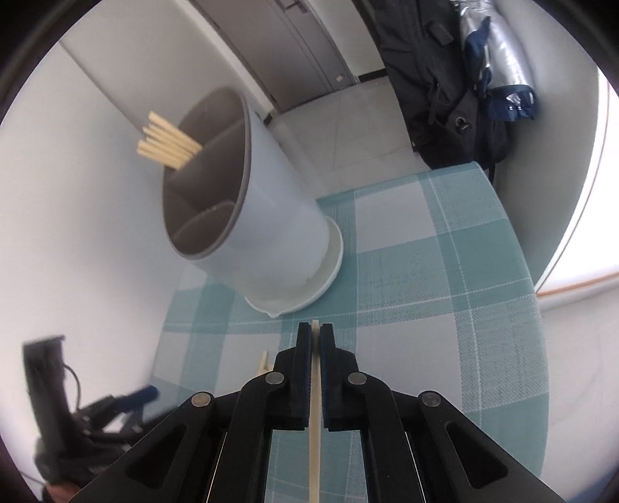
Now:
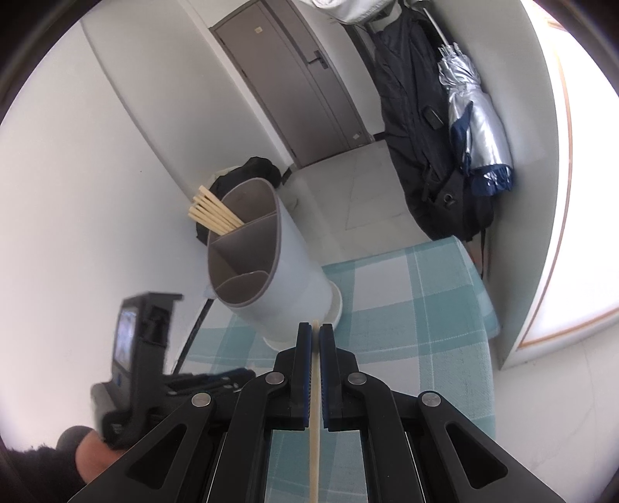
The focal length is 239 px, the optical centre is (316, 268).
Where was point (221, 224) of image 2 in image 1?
[176, 155]
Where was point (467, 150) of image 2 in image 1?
[487, 65]
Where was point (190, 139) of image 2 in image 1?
[161, 95]
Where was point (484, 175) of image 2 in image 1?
[506, 97]
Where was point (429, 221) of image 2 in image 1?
[435, 151]
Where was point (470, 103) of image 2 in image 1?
[487, 18]
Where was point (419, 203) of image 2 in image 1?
[424, 129]
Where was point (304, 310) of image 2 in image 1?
[293, 254]
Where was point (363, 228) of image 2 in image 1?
[352, 167]
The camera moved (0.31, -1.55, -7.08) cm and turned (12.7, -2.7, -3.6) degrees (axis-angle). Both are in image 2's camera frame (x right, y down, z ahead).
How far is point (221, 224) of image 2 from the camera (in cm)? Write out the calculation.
In image 1: (176, 155)
Lens distortion: too large to triangulate
Depth ≈ 26.0 cm
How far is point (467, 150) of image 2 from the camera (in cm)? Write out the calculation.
In image 1: (487, 65)
Lens distortion: too large to triangulate
Depth ≈ 23.3 cm
